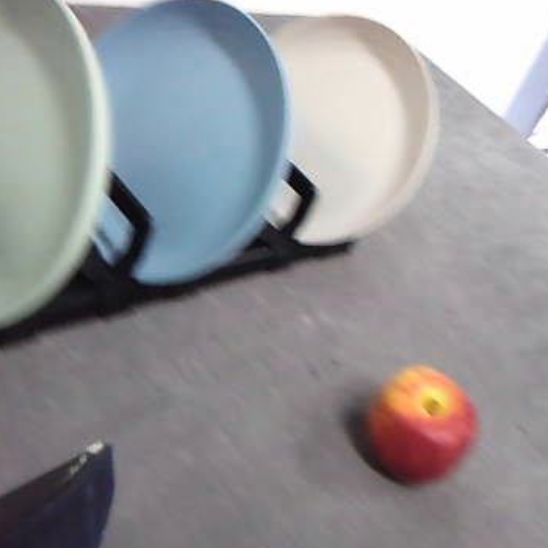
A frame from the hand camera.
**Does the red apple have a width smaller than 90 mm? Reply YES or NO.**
YES

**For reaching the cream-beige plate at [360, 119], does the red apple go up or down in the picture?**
Up

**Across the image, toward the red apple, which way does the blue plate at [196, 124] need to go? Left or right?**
Right

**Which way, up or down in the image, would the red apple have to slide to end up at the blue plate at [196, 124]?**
Up

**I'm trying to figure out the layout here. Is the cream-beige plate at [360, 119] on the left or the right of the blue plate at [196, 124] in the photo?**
Right

